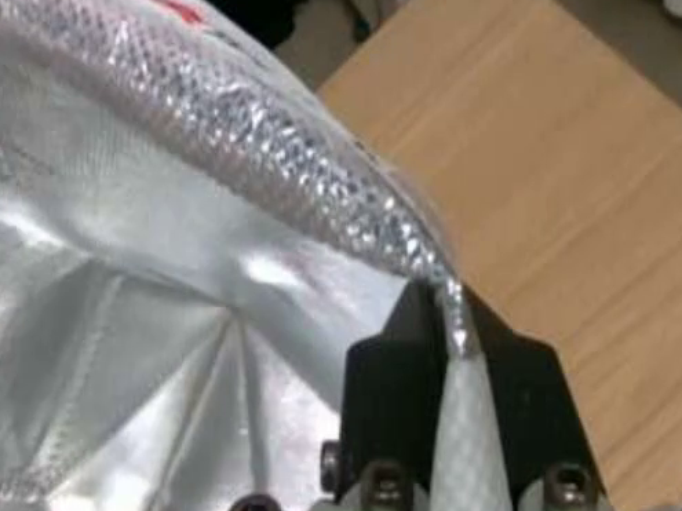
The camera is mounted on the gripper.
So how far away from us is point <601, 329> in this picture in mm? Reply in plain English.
The camera is 367 millimeters from point <601, 329>.
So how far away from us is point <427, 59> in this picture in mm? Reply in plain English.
The camera is 619 millimeters from point <427, 59>.
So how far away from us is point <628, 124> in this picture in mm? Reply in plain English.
The camera is 432 millimeters from point <628, 124>.
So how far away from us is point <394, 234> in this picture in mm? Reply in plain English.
The camera is 132 millimeters from point <394, 234>.
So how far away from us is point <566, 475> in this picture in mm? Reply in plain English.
The camera is 95 millimeters from point <566, 475>.
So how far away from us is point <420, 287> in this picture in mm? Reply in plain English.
The camera is 131 millimeters from point <420, 287>.
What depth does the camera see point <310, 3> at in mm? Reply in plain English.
Approximately 2812 millimeters.
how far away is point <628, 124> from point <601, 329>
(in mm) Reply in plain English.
Straight line: 124 millimeters.
